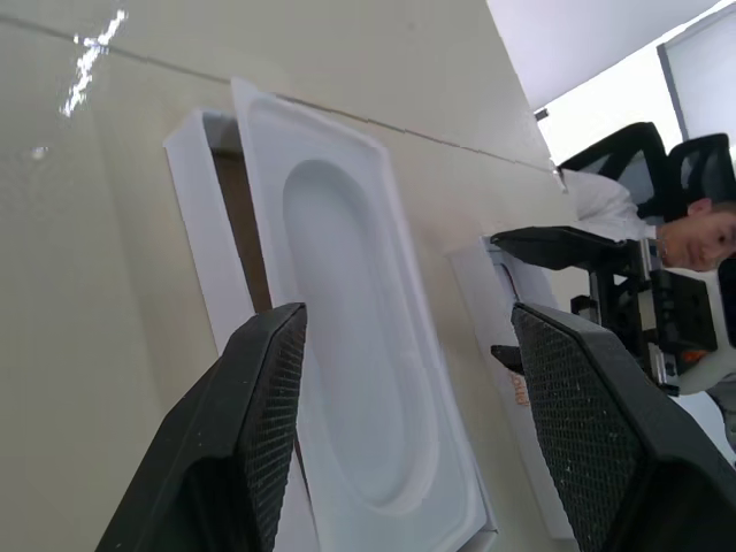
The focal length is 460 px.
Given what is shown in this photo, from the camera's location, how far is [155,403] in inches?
4.89

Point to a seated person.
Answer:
(702, 236)

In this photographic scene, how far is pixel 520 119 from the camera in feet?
2.242

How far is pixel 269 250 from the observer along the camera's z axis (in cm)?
14.1

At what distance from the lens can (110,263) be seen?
0.130 metres

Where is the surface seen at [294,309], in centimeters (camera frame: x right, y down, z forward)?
(-1.7, 0.7, 10.3)

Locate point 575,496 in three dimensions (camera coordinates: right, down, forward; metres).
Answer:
(0.034, 0.036, 0.073)

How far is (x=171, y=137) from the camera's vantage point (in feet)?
0.517

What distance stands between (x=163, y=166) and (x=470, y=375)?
0.198 metres

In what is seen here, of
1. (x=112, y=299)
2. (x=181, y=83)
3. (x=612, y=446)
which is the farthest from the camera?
(x=181, y=83)

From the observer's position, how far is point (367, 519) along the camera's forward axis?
139 millimetres

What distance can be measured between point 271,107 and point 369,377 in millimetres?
114

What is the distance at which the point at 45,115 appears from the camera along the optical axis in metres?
0.131

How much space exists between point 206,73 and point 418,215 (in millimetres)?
149

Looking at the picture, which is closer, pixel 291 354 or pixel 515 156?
pixel 291 354

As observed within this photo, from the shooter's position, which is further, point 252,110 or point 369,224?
point 369,224

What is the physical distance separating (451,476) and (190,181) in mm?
152

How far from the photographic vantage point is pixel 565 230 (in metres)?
0.230
